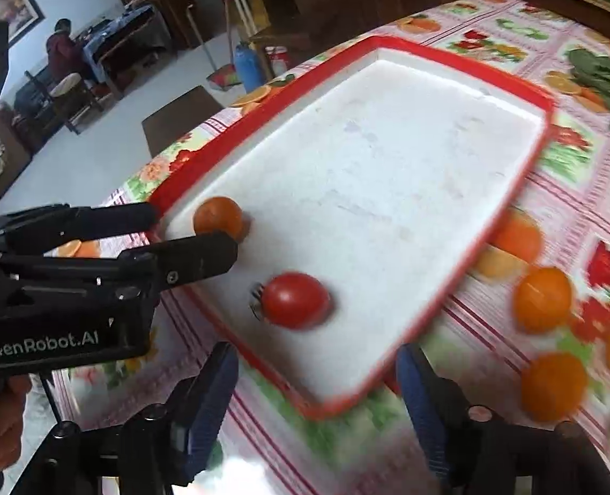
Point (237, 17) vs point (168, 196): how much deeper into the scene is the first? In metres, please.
1.479
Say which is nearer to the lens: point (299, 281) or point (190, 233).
point (299, 281)
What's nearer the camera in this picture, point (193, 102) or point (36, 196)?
point (193, 102)
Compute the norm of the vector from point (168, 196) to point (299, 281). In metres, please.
0.144
